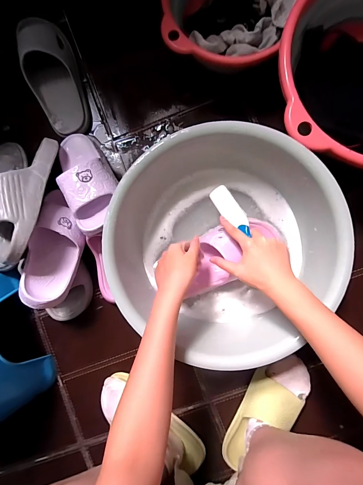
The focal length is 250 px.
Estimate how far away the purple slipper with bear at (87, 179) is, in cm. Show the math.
Edges: (62, 141), (103, 226)
Physical size ≈ 18.2 cm
Size in pixels = √((103 - 62)² + (226 - 141)²) = 94 px
Distance from the camera = focal length × physical size / size in pixels = 250 × 18.2 / 94 = 48.4 cm
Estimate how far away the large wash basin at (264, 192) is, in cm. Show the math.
Edges: (102, 245), (354, 245)
Physical size ≈ 46.1 cm
Size in pixels = 354 - 102 = 252 px
Distance from the camera = focal length × physical size / size in pixels = 250 × 46.1 / 252 = 45.7 cm
